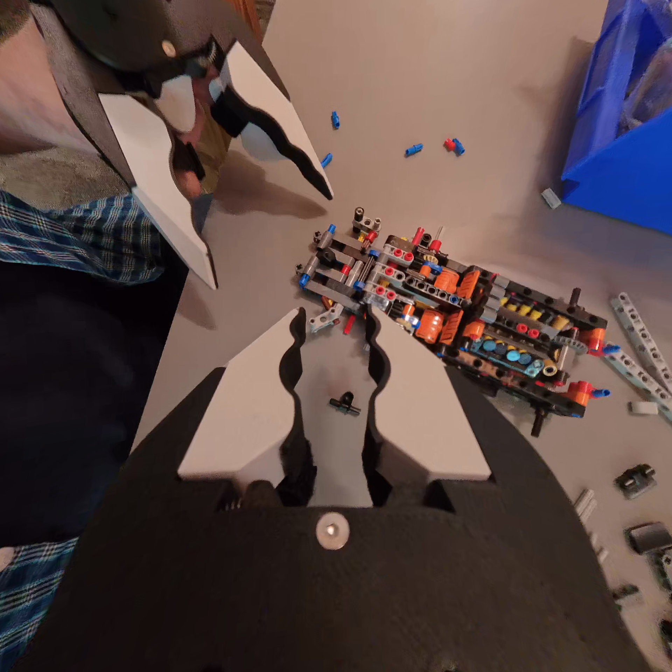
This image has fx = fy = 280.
(1) Which has the larger distance to the camera, the spot at pixel (x=0, y=466) or the spot at pixel (x=617, y=224)?
Solution: the spot at pixel (x=617, y=224)
(2) Which has the larger distance to the camera, the spot at pixel (x=444, y=221) or the spot at pixel (x=497, y=446)?
Solution: the spot at pixel (x=444, y=221)
(3) Which has the larger distance to the camera, the spot at pixel (x=491, y=193) or the spot at pixel (x=116, y=202)?
Solution: the spot at pixel (x=116, y=202)
(4) How far away does the spot at pixel (x=333, y=104) sit from the point where this was shot?
Solution: 26.3 centimetres.
(5) Please give distance of the spot at pixel (x=617, y=224) from the spot at pixel (x=333, y=104).
Solution: Approximately 27.0 centimetres.
